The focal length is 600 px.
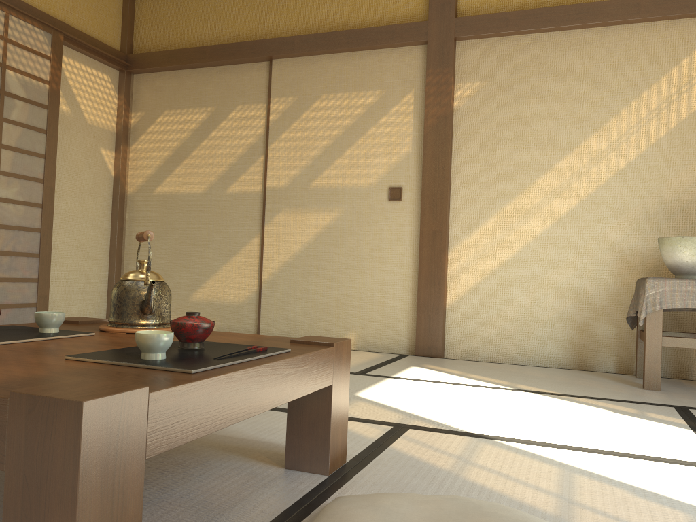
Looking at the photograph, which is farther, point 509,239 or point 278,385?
point 509,239

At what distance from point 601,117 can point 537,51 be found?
0.62m

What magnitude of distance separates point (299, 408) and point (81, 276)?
3861 millimetres

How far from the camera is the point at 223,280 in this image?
488cm

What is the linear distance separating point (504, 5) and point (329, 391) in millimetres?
3493

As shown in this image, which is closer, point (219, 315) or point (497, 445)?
point (497, 445)

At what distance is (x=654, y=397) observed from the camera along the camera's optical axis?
2.94 m

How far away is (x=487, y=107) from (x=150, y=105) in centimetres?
289

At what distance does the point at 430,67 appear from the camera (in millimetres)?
4238

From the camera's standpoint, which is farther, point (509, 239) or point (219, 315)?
point (219, 315)

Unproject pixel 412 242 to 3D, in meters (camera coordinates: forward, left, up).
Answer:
(4.31, -0.46, 0.13)

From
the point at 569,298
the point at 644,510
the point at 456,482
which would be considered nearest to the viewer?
the point at 644,510

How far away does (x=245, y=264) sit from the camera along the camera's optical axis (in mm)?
4818

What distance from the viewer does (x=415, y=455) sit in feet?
5.94

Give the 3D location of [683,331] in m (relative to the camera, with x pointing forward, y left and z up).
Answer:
(3.68, -2.05, -0.43)

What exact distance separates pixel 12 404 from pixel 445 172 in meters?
3.62

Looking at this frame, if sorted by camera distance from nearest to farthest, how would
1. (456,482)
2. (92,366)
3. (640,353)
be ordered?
1. (92,366)
2. (456,482)
3. (640,353)

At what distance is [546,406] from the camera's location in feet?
8.57

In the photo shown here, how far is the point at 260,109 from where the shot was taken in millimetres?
4827

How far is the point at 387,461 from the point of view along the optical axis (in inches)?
68.1

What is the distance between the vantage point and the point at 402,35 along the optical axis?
14.2 ft

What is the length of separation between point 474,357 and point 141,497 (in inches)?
136

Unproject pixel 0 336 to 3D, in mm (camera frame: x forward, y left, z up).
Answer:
(1458, 841, -182)
